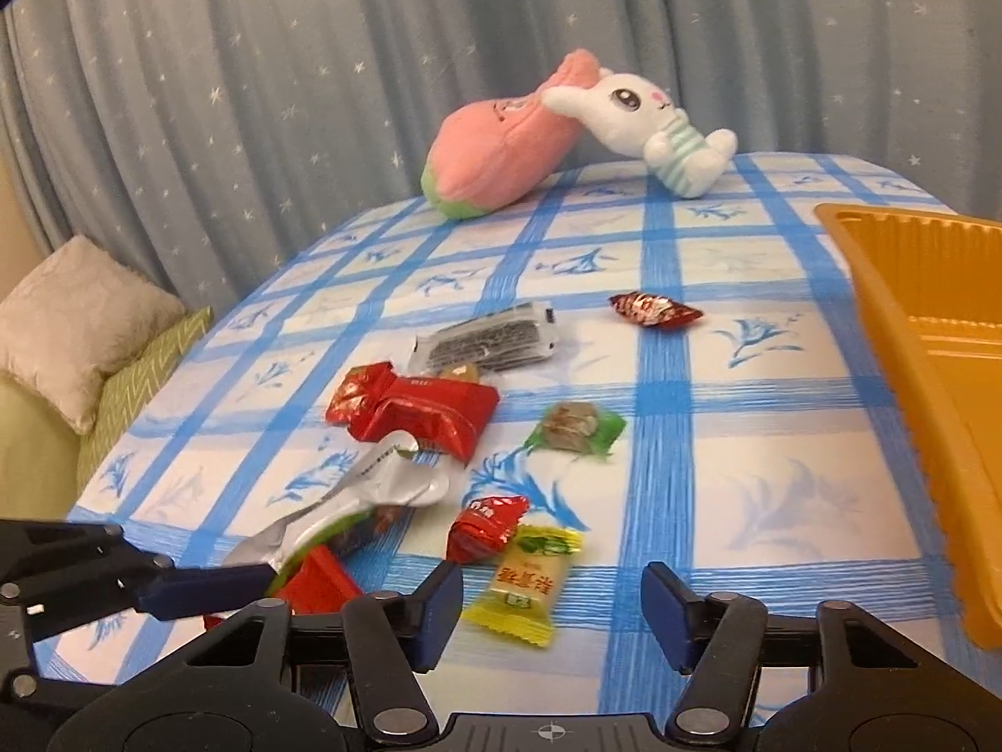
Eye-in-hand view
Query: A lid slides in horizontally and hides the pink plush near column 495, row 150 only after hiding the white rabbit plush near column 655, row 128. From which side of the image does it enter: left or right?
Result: Right
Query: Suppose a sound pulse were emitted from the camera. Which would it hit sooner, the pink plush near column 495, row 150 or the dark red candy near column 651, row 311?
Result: The dark red candy
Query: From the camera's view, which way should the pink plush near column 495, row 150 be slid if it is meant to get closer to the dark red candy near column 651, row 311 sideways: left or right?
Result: Right
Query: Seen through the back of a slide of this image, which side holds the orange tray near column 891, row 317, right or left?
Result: Left
